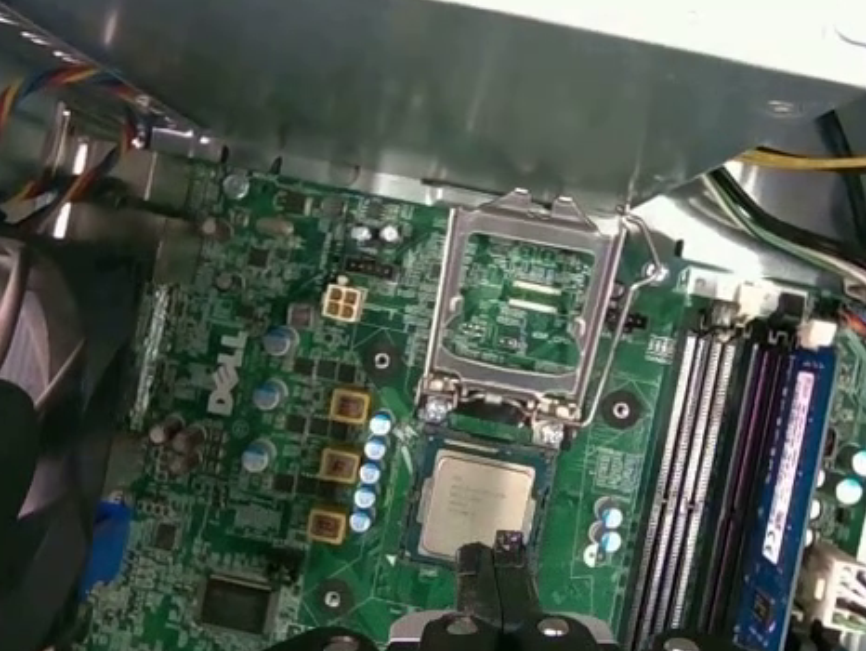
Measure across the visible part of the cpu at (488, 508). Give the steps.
Real size ≈ 3.4 cm
Opposite edges: (423, 495), (532, 517)
Apparent size = √((532 − 423)² + (517 − 495)²) = 111 px
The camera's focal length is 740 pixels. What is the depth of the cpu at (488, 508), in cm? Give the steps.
Distance = focal length × real size ÷ apparent size = 740 × 3.4 ÷ 111 = 22.7 cm
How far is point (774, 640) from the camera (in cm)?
19.4
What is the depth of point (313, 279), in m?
0.228
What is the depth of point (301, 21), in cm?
10.6
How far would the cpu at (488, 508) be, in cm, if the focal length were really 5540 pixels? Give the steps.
Distance = focal length × real size ÷ apparent size = 5540 × 3.4 ÷ 111 = 169.7 cm
